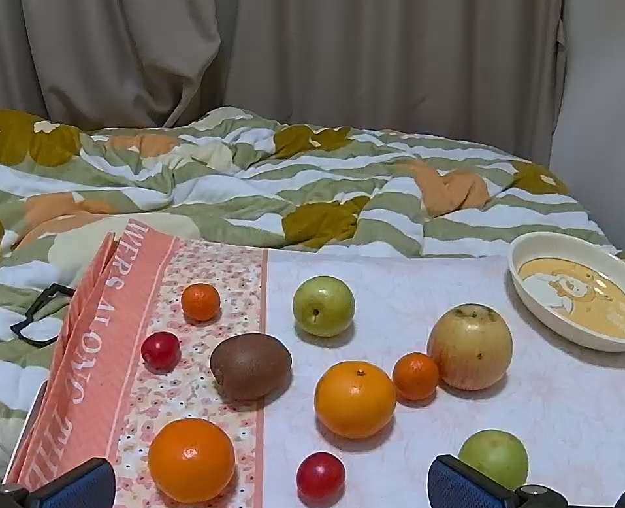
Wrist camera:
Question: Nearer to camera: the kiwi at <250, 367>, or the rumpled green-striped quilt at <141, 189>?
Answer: kiwi

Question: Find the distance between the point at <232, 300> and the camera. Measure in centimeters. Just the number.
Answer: 47.3

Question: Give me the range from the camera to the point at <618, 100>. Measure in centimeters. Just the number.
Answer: 112.3

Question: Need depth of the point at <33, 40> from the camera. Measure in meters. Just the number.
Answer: 1.222

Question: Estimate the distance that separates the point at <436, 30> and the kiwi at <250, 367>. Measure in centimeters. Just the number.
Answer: 143.2

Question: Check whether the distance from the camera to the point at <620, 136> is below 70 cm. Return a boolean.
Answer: False

